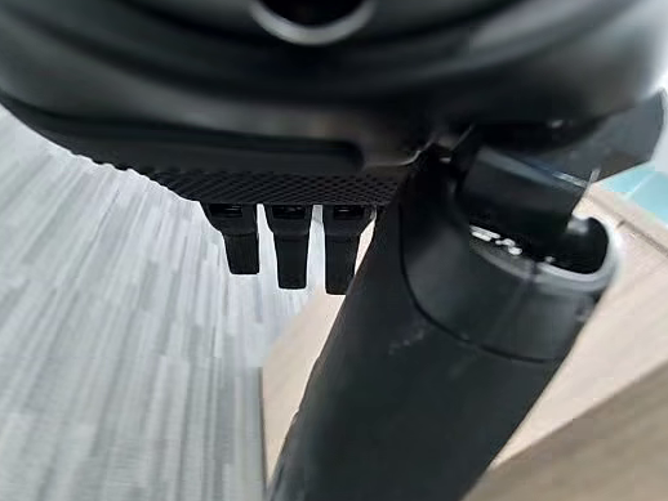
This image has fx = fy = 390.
depth margin the surface at (72, 171) over the surface at (297, 150): 98.8 centimetres
depth reading for the surface at (85, 425): 58.7 centimetres
camera-nearest of the surface at (352, 345) and the surface at (212, 399): the surface at (352, 345)
